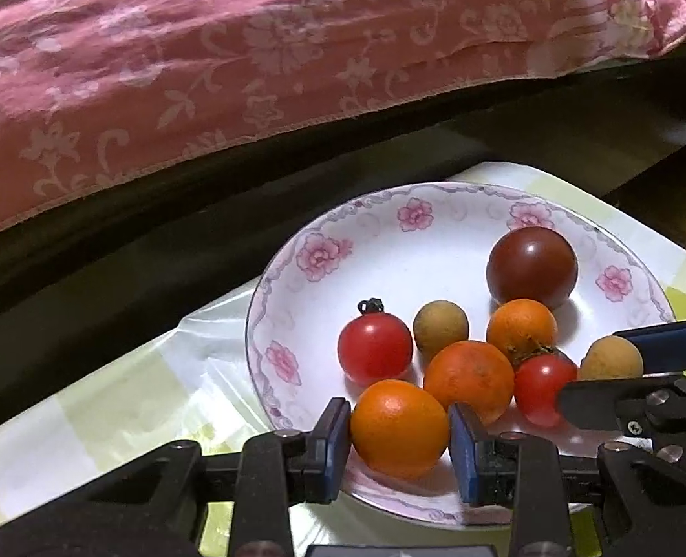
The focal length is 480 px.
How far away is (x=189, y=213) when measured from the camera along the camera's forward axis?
220mm

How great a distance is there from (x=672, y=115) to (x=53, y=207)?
689mm

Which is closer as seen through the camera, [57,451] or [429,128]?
[57,451]

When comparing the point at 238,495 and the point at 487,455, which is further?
the point at 487,455

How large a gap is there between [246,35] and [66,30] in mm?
87

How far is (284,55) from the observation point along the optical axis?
22.0 cm

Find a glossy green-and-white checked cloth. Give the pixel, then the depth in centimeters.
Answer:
(93, 420), 18.9 centimeters

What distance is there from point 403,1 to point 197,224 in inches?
6.59

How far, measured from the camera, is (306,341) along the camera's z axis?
205 millimetres

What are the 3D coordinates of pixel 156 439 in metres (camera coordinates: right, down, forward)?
(-0.081, 0.067, 0.186)

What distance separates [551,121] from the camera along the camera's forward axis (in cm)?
35.1

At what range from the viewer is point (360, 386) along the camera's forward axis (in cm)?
18.7

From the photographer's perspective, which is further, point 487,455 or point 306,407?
point 306,407

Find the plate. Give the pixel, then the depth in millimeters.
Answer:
(397,245), 248 millimeters

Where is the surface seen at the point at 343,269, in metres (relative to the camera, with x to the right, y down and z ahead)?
(0.000, -0.004, 0.235)

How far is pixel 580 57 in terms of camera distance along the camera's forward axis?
13.35 inches

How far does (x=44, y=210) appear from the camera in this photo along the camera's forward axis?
0.189 m

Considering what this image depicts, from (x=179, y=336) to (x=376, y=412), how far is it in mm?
120

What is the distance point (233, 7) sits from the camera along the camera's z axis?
0.200 metres
